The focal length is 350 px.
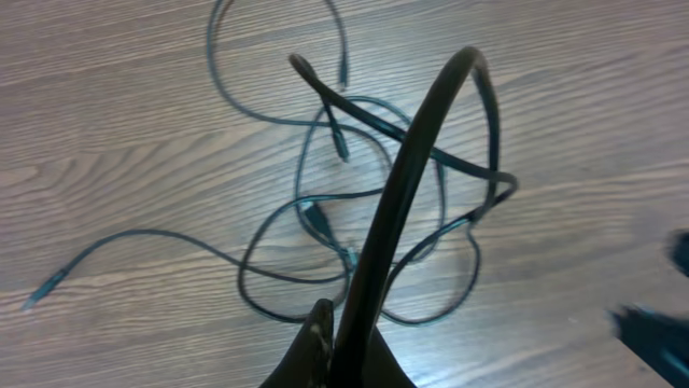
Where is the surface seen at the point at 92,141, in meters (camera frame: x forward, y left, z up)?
(0.361, 0.264, 0.055)

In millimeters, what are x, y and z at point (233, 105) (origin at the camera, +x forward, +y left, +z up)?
(362, 117, 93)

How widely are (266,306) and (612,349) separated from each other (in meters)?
0.362

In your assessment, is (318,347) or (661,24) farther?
(661,24)

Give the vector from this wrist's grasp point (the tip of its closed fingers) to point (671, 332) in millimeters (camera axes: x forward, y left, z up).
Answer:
(12, -102, -9)

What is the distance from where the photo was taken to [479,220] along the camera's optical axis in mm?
361

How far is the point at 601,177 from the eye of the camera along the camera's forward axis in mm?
362

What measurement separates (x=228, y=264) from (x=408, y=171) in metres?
0.326

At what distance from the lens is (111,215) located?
0.360 metres

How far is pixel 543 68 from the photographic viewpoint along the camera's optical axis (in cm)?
36.4

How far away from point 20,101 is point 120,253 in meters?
0.190

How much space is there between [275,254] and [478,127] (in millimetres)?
248

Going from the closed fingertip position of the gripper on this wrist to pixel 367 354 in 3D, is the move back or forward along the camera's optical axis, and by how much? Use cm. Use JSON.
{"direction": "back", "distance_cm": 3.1}

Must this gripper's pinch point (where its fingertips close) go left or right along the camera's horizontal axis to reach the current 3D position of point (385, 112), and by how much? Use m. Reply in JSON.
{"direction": "right", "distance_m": 0.043}

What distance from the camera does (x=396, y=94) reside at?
36.3 centimetres

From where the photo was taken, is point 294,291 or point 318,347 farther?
point 294,291

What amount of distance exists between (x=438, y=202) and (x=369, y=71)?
153 millimetres

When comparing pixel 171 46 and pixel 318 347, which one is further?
pixel 171 46

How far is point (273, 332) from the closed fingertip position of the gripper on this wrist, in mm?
294

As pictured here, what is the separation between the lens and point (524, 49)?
0.364 m

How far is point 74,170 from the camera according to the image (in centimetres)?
36.1

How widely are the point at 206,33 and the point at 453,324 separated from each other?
0.397 m

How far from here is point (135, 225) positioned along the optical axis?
360mm

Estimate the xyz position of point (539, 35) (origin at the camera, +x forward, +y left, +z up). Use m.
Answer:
(0.364, -0.204, 0.167)

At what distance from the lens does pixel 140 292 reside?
14.13 inches
